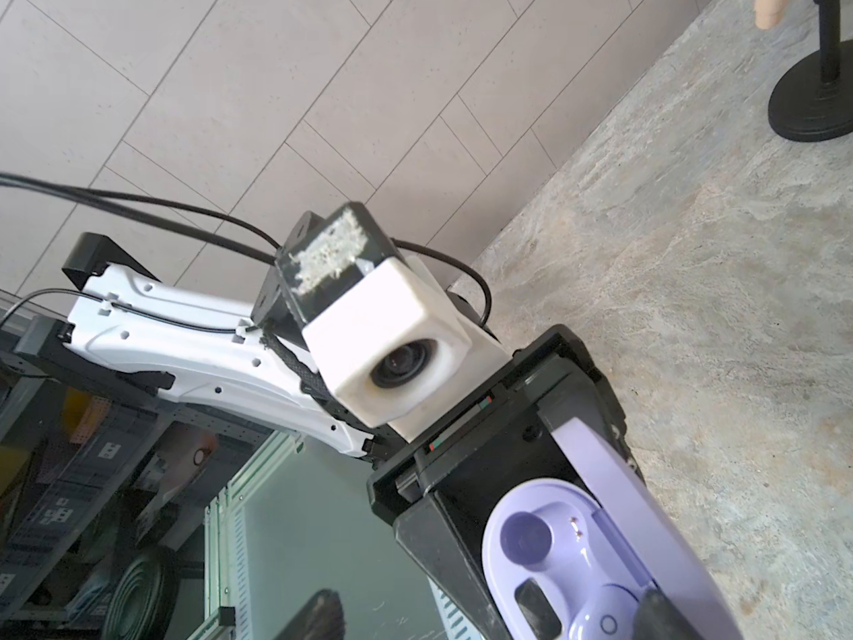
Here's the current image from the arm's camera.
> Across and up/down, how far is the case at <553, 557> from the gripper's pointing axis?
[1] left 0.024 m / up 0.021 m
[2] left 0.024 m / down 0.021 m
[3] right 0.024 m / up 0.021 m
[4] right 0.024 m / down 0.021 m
4
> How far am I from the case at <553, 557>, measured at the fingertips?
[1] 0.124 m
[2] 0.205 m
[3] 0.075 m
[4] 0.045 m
4
